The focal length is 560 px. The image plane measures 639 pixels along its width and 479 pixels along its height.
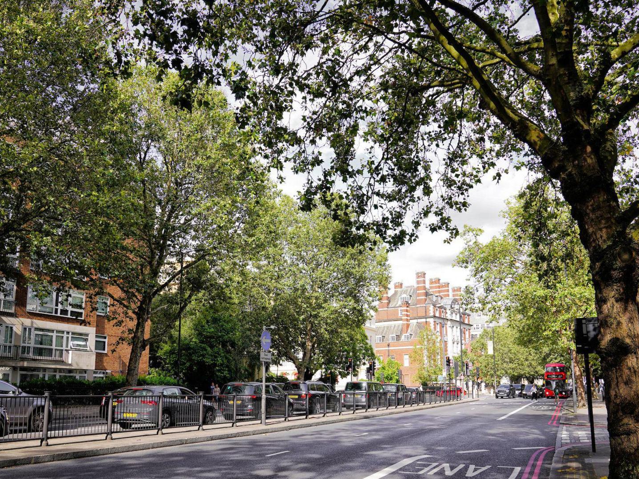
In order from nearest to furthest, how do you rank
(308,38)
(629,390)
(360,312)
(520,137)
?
(629,390), (520,137), (308,38), (360,312)

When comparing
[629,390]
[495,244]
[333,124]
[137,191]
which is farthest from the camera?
[495,244]

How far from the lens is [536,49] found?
976cm

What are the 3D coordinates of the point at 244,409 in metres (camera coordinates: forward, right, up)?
(20.52, -2.74, -6.17)

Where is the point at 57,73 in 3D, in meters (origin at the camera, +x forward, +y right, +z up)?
(20.49, -9.42, 5.97)

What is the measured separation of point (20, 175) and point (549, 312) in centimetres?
2864

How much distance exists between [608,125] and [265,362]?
16135 mm

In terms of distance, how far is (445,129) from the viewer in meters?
12.2

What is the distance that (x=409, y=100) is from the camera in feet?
39.6

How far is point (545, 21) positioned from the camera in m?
7.53

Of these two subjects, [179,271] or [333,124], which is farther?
[179,271]

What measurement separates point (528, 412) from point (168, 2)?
29521 millimetres

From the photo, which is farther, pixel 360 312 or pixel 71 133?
pixel 360 312

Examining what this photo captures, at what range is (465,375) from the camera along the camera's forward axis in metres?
73.5

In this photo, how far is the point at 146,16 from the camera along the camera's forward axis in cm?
912

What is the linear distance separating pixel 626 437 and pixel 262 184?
22204mm

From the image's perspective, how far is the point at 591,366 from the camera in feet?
127

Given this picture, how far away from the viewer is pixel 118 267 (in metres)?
24.4

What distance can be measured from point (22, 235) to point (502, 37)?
18.2 m

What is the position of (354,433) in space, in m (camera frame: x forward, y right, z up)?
(17.74, 1.10, -6.13)

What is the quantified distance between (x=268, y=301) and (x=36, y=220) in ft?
71.7

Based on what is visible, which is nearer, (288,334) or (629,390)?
(629,390)

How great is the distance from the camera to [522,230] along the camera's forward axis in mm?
15495
